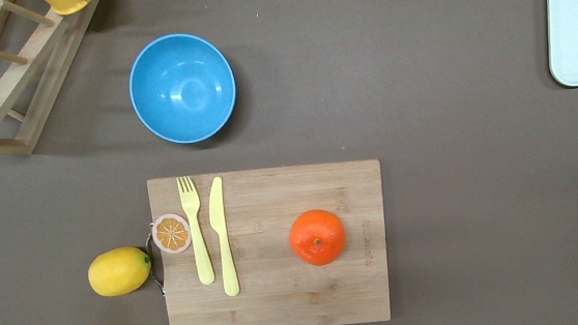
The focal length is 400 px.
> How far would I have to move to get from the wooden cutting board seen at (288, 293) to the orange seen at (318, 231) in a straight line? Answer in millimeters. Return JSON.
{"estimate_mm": 127}
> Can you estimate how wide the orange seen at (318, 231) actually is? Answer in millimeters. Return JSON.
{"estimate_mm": 74}
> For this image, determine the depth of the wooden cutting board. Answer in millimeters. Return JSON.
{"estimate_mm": 589}
